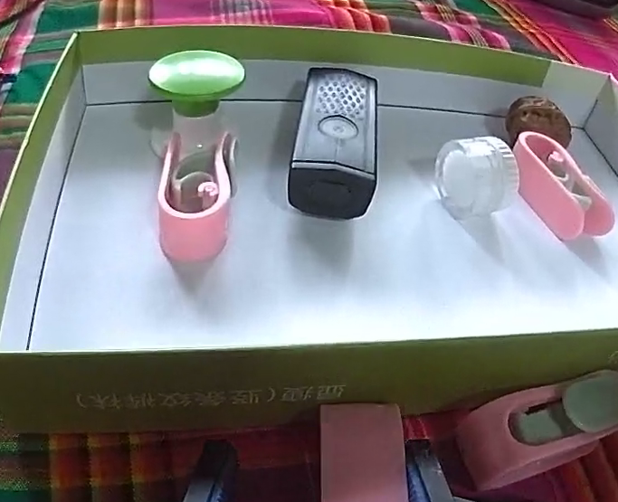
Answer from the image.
What's the camera's distance to the spot at pixel (152,496) in m?
=> 0.117 m
Could you check if the spot at pixel (184,93) is closer to the camera than 0.3 m?
=> yes
Give the depth of the spot at pixel (125,22) relative to the camera. Use m.
=> 0.276 m
Give the depth of the spot at pixel (382,268) relative to the camera. Use m.
=> 0.173 m
Find the depth of the spot at pixel (584,382). Use m.
=> 0.127 m
Tell me the distance between the spot at pixel (197,425) and the spot at pixel (584,382). Use m.
=> 0.098 m
how far is the spot at pixel (401,391) from the spot at pixel (125,22) in real life
Use m.
=> 0.250 m
